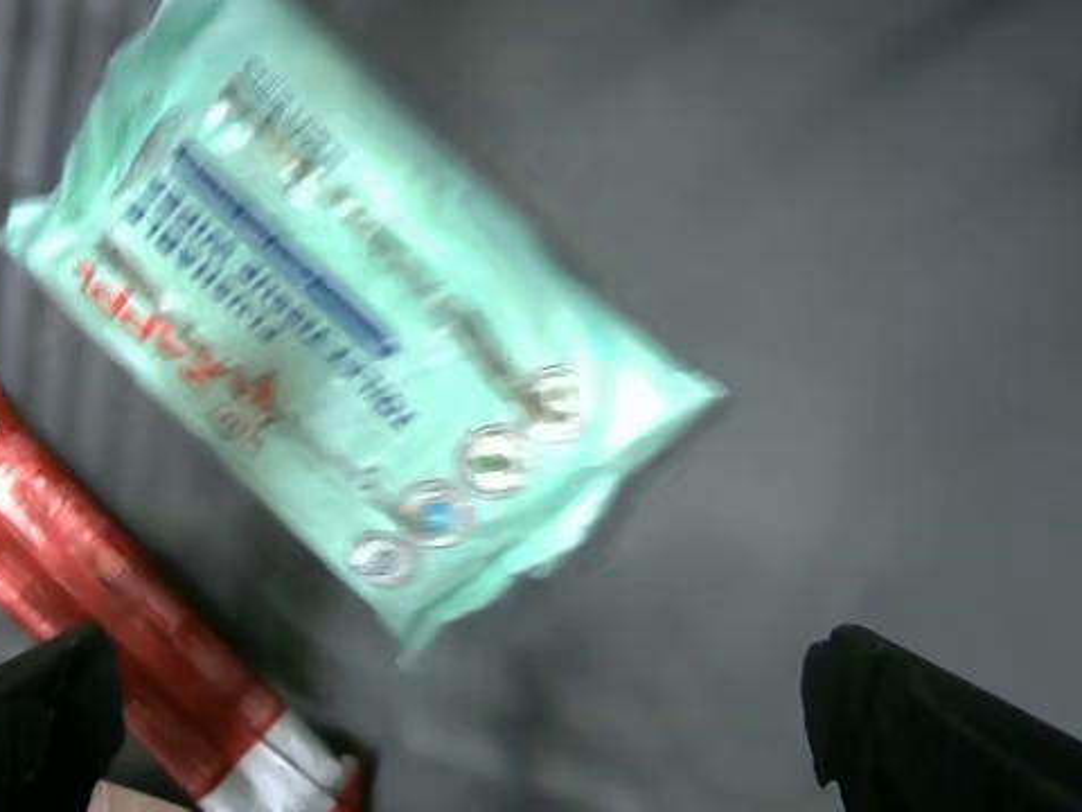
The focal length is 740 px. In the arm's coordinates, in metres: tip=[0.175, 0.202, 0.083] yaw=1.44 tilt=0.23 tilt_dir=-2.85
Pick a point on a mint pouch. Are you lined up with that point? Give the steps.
Mint pouch: pixel (359, 339)
Going straight down, the gripper lands at: (490, 528)
Gap right in the picture: about -0.024 m
Gap up in the picture: about 0.035 m
Picture right, in the arm's axes = (cos(yaw), sin(yaw)) = (cos(1.44), sin(1.44)) = (0.130, 0.991)
Picture up, in the arm's axes = (-sin(yaw), cos(yaw)) = (-0.991, 0.130)
Move = gap right * picture right + gap up * picture up = -0.024 * (0.130, 0.991) + 0.035 * (-0.991, 0.130) = (-0.038, -0.019) m
Target = tip + move = (0.175, 0.202) + (-0.038, -0.019) = (0.137, 0.183) m
Length of the move = sqrt((-0.038)^2 + (-0.019)^2) = 0.042 m
Lined up (within 0.02 m)? 0.042 >= 0.02, so no
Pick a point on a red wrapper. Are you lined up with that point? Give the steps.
Red wrapper: pixel (46, 589)
Going straight down, the gripper lands at: (490, 528)
Gap right in the picture: about -0.097 m
Gap up in the picture: about -0.022 m
Picture right, in the arm's axes = (cos(yaw), sin(yaw)) = (cos(1.44), sin(1.44)) = (0.130, 0.991)
Picture up, in the arm's axes = (-sin(yaw), cos(yaw)) = (-0.991, 0.130)
Move = gap right * picture right + gap up * picture up = -0.097 * (0.130, 0.991) + (-0.022) * (-0.991, 0.130) = (0.009, -0.099) m
Target = tip + move = (0.175, 0.202) + (0.009, -0.099) = (0.184, 0.103) m
Length of the move = sqrt(0.009^2 + (-0.099)^2) = 0.099 m
Lined up (within 0.02 m)? 0.099 >= 0.02, so no
